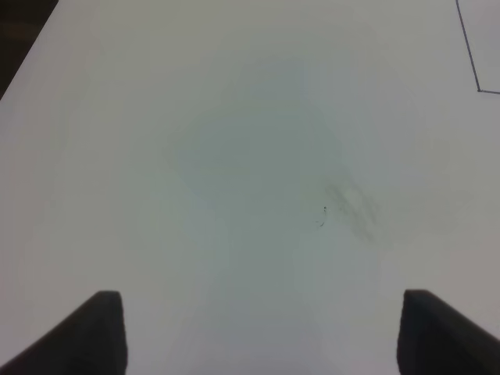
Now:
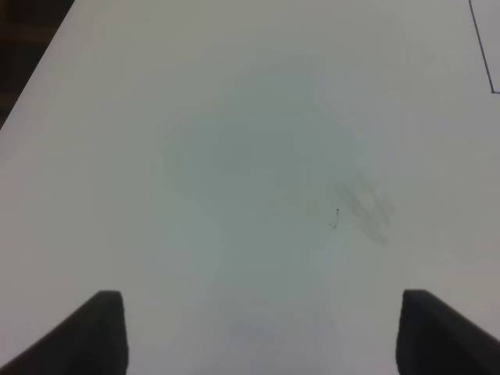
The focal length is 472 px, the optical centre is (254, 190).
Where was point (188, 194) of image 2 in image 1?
[176, 194]
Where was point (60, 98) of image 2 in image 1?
[45, 97]
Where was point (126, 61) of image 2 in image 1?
[112, 59]
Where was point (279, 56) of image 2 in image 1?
[267, 55]
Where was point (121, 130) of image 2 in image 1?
[107, 129]
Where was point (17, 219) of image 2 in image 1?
[2, 220]
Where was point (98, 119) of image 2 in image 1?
[84, 118]
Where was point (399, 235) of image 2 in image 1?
[387, 233]
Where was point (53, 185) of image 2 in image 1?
[38, 185]
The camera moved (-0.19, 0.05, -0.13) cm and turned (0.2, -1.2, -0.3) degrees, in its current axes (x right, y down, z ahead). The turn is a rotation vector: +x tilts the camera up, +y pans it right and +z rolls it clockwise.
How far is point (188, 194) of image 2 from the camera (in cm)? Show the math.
In image 1: (176, 194)
Lens distortion: small
Without the rotation = (176, 194) rotated by (-0.2, 1.2, 0.3) degrees = (186, 195)
Shift in x = 186 - 188 = -2 px, too small to triangulate
Depth by eye ~ 40.6 cm
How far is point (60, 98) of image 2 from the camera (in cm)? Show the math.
In image 1: (45, 97)
Lens distortion: small
Without the rotation = (45, 97) rotated by (-0.2, 1.2, 0.3) degrees = (57, 98)
Shift in x = 57 - 60 = -3 px, too small to triangulate
Depth by eye ~ 45.6 cm
